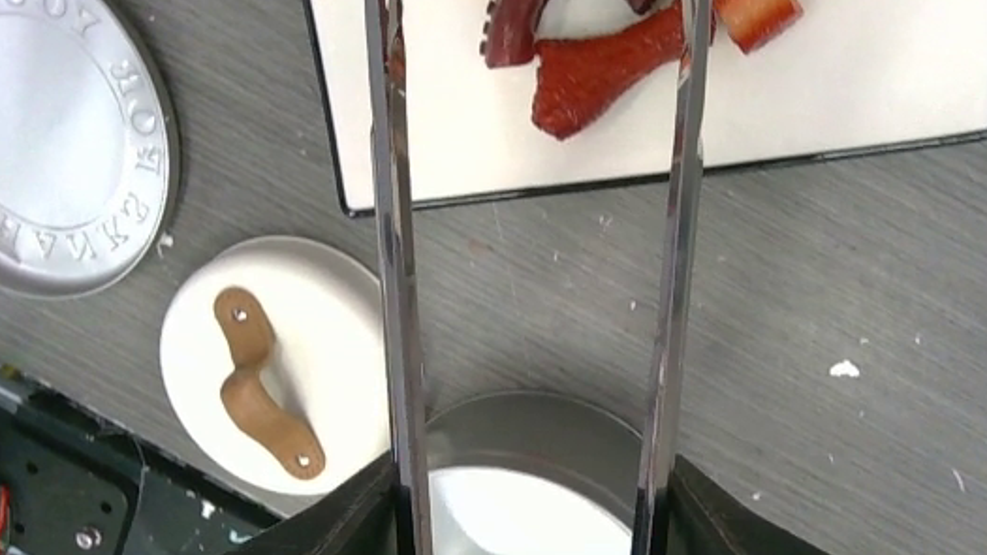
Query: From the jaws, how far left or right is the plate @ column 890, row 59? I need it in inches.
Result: right by 4.2 inches
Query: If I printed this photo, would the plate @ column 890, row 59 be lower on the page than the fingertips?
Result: no
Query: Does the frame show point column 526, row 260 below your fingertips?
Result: no
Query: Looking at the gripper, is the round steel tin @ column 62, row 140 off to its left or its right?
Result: left
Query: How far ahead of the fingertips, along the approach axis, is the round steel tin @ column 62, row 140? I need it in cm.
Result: 18.3 centimeters
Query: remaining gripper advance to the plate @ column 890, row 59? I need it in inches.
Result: 5.3 inches
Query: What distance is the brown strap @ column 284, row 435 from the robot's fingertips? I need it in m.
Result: 0.174 meters
